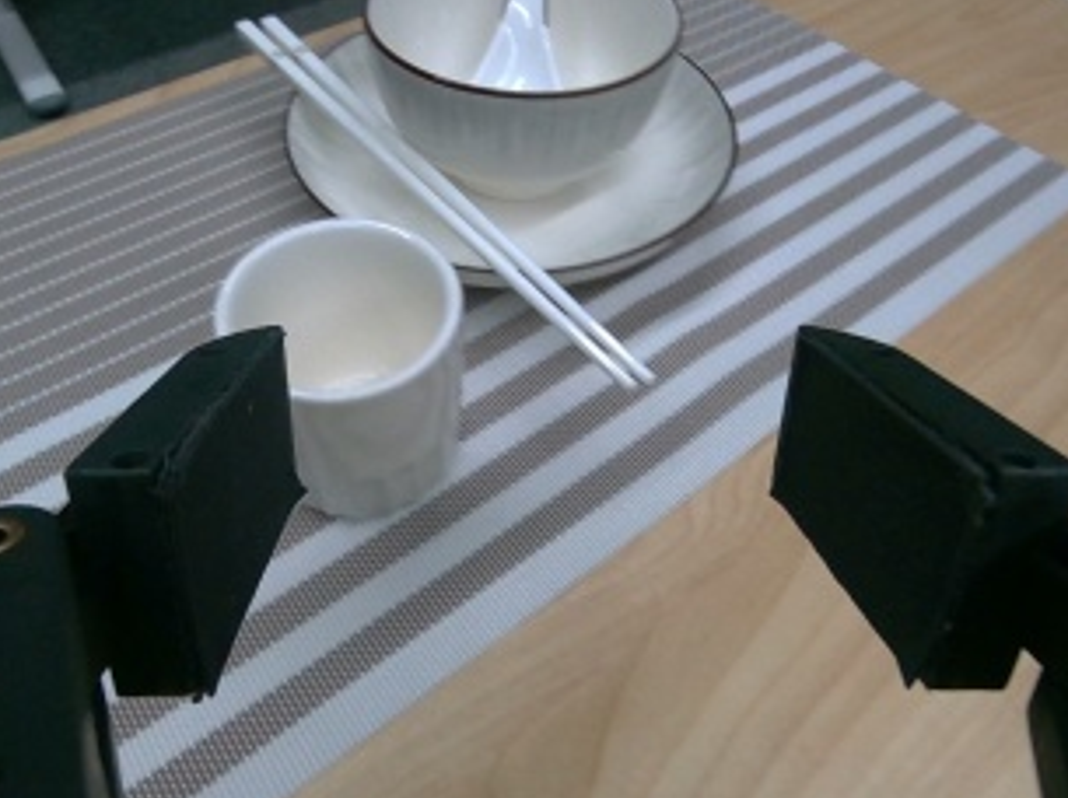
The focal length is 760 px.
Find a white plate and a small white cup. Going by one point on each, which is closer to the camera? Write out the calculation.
White plate: pixel (663, 173), depth ≈ 32.0 cm
Small white cup: pixel (355, 355), depth ≈ 24.7 cm
Depths: 24.7 < 32.0
Closer: small white cup
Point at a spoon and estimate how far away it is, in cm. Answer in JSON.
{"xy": [523, 47], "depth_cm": 30.4}
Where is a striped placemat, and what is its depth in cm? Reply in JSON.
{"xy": [15, 250], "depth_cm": 30.3}
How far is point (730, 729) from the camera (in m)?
0.20
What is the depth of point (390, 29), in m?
0.29
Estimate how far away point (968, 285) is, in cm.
30.3
